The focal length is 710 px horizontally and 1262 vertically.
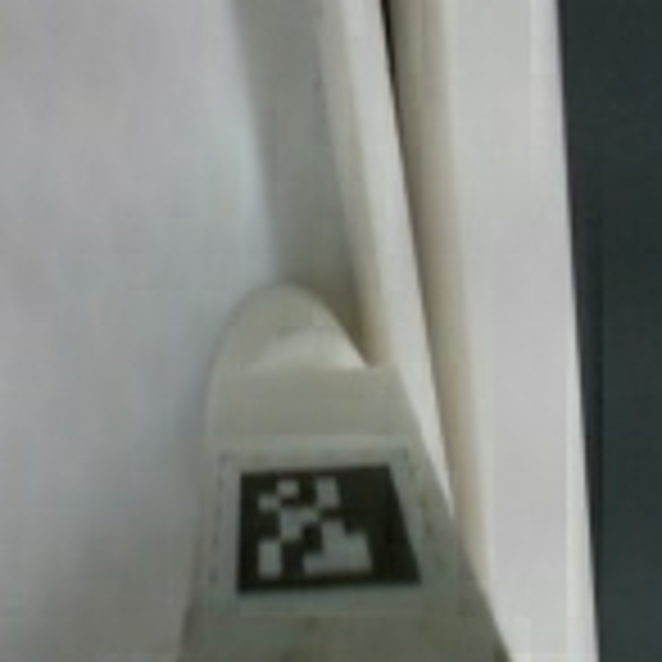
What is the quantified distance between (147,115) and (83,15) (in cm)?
1.5

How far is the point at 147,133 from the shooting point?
0.14 m

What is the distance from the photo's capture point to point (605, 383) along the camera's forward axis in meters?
0.17

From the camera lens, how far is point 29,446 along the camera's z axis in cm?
14.1

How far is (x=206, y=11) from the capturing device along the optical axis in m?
0.14

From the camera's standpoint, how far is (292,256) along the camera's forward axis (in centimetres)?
14.7

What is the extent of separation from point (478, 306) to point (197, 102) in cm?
5.8

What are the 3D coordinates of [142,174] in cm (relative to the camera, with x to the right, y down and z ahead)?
(-3.7, -1.7, 13.9)

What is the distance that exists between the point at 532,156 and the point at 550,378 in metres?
0.02

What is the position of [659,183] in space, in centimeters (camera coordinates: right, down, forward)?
(7.2, -1.8, 16.5)

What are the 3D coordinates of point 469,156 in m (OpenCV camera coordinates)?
(0.024, -0.017, 0.125)

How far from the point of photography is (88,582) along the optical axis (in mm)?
147

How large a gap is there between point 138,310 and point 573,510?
3.42 inches

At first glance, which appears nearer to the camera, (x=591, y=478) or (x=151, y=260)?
(x=151, y=260)

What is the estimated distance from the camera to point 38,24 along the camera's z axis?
0.434ft

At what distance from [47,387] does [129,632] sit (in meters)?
0.03

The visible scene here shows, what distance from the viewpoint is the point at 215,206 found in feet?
0.47

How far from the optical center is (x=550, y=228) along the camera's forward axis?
0.424 ft

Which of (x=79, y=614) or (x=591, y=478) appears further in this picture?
(x=591, y=478)

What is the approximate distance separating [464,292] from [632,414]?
64 mm

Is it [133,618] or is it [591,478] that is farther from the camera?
[591,478]
